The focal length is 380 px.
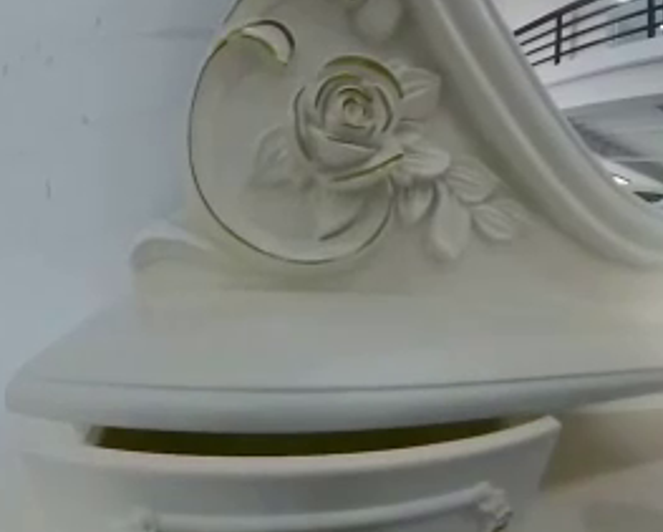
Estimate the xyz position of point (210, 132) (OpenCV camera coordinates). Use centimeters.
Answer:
(-6.3, -7.3, 20.4)

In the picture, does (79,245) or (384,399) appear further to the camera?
(79,245)

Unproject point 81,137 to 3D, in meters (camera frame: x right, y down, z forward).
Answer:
(-0.158, -0.092, 0.228)

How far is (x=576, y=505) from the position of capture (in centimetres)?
17.5

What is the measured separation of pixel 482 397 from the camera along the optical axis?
0.350 feet

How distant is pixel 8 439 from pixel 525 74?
1.381 ft

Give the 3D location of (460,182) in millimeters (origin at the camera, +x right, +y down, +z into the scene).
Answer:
(80, -55, 241)

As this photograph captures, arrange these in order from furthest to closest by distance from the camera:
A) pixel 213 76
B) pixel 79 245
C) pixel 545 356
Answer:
pixel 79 245 → pixel 213 76 → pixel 545 356

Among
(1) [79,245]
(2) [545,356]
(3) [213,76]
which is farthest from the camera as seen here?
(1) [79,245]

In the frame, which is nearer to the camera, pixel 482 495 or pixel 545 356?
pixel 482 495

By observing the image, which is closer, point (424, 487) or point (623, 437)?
point (424, 487)

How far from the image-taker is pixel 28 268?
0.750 ft

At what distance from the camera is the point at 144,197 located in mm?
239

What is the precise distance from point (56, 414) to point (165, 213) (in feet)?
0.58

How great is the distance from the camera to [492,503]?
104 millimetres

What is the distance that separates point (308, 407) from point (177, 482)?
42mm

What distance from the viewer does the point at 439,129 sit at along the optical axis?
0.24m

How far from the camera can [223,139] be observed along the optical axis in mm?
205

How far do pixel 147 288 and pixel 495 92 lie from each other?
23.5 centimetres

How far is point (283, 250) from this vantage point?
22.1 centimetres

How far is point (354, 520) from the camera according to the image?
0.304 ft

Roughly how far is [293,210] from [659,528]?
29.8 centimetres
